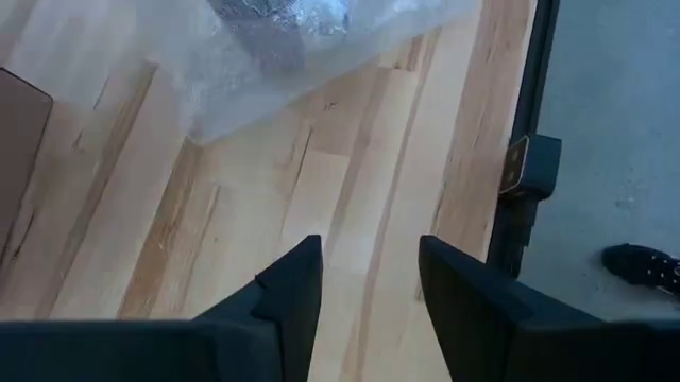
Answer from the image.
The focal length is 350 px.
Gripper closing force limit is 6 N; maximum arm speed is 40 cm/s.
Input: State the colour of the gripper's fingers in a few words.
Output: Black
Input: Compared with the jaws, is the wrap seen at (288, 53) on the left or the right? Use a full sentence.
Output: With respect to the fingers, the wrap seen at (288, 53) is located on the left.
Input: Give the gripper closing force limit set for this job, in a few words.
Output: 6 N
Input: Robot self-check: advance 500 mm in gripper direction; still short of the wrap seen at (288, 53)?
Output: no
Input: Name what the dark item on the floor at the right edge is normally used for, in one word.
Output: Walking
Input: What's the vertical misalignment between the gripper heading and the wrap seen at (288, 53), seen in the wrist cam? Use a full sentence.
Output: According to the wrist camera, the wrap seen at (288, 53) sits relative to the claw's center line at 72 mm up.
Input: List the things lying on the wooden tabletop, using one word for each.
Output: Plastic, box
